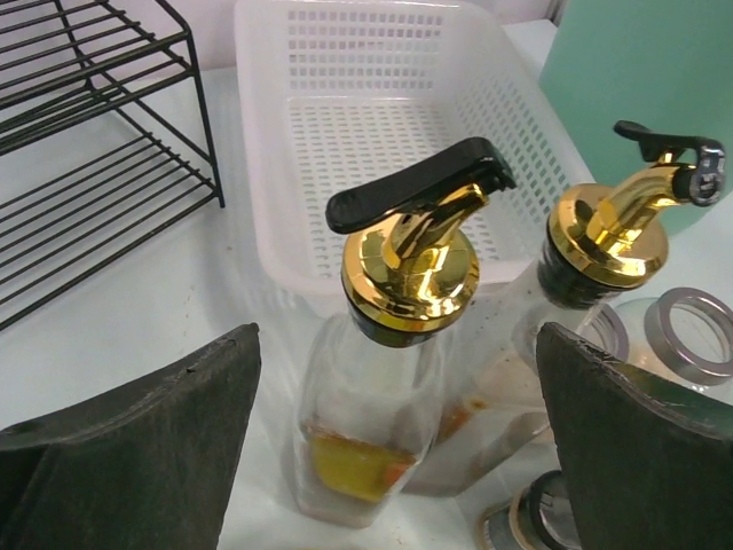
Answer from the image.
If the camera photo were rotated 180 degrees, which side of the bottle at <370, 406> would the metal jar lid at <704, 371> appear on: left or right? Left
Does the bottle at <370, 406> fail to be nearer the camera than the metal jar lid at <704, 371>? No
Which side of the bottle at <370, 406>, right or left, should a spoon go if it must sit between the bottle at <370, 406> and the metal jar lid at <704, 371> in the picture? Right
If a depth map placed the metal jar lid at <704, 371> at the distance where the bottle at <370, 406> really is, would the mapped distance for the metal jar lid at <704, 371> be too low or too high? Too low
